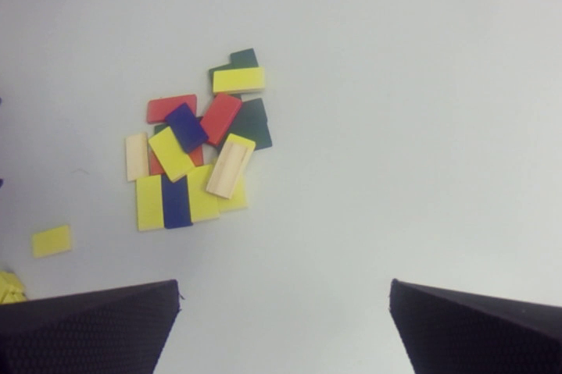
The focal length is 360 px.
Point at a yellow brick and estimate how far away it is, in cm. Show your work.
Location: (230, 80)
Endpoints: (213, 83), (264, 78)
Apparent span = √((264 − 213)² + (83 − 78)²) = 51 px
Physical span ≈ 4.1 cm
Distance from the camera = focal length × physical span ÷ apparent span = 360 × 4.1 ÷ 51 = 28.9 cm
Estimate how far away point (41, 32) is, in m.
0.32
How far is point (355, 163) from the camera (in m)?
0.27
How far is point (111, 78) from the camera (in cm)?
29.5
